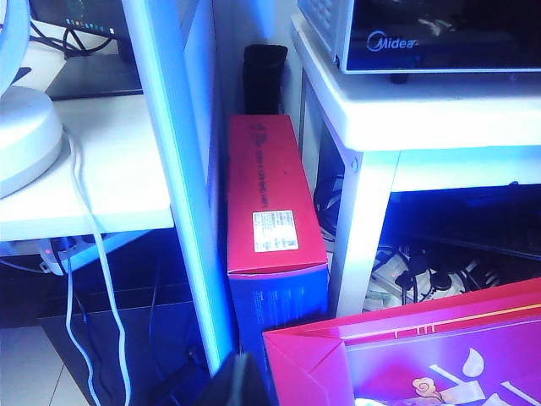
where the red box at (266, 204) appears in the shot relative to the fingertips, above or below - above
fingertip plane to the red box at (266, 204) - 0.360m
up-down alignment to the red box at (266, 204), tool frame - down by 0.156m
